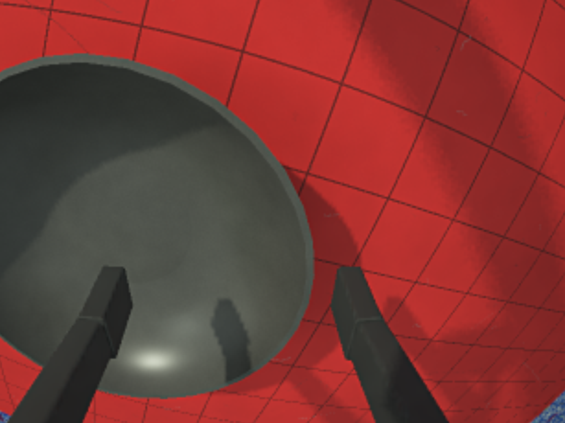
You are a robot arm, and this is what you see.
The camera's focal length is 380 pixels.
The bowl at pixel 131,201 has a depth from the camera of 172 mm.
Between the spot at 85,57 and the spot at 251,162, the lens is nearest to the spot at 85,57.
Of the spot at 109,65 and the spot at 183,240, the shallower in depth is the spot at 109,65.
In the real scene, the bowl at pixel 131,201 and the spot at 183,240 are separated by 33 mm, point to point.
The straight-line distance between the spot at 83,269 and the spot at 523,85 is 259 mm.
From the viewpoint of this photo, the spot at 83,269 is 189 mm away.
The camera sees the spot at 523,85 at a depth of 162 mm.
